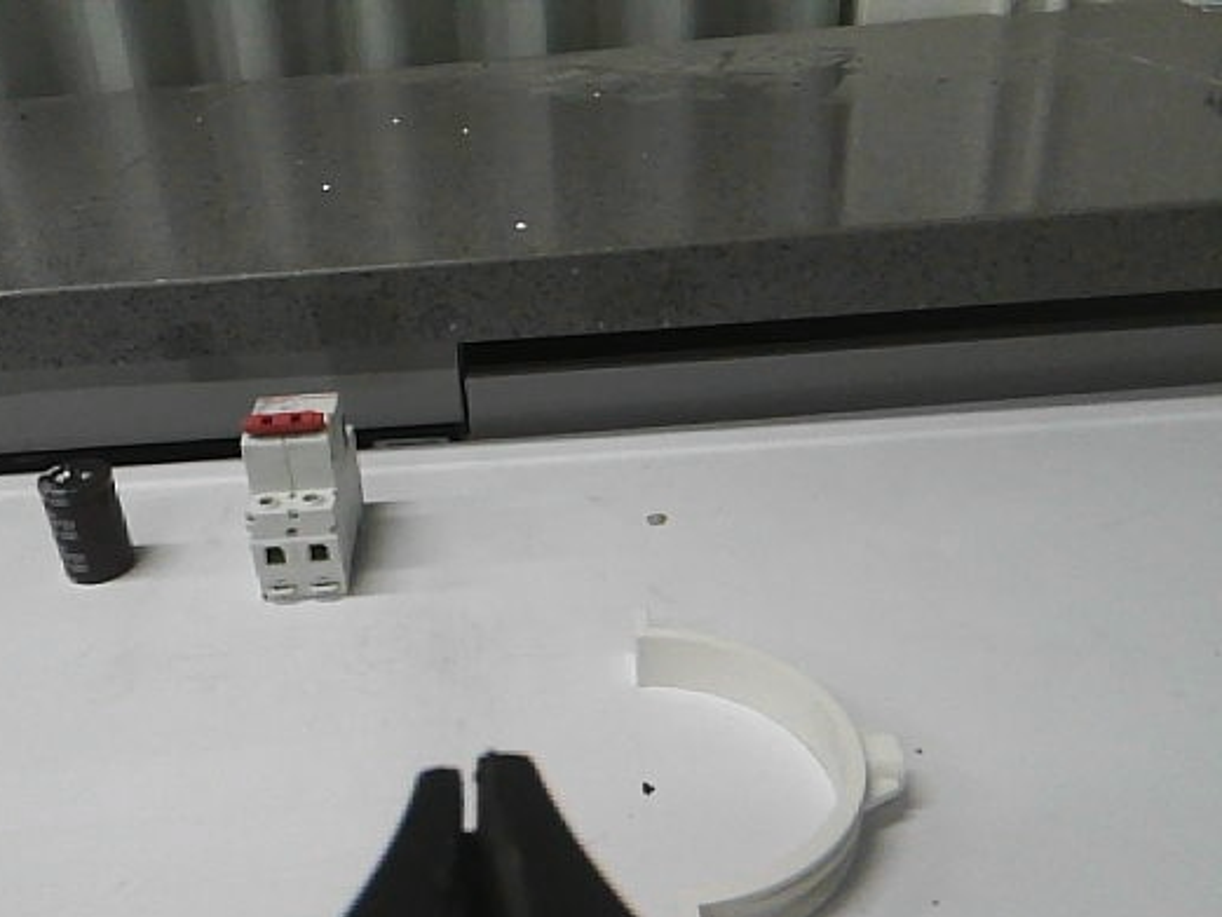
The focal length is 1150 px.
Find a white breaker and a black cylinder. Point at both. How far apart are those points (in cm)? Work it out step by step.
White breaker: at (296, 439), depth ≈ 45.1 cm
Black cylinder: at (78, 491), depth ≈ 47.6 cm
Gap across the image ≈ 9.5 cm
Depth gap = 47.6 - 45.1 = 2.5 cm
Straight-line distance = sqrt(gap across the image^2 + depth gap^2) = sqrt(9.5^2 + 2.5^2) = 9.8 cm
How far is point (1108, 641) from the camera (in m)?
0.403
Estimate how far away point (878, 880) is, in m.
0.322
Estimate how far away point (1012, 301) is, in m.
0.524
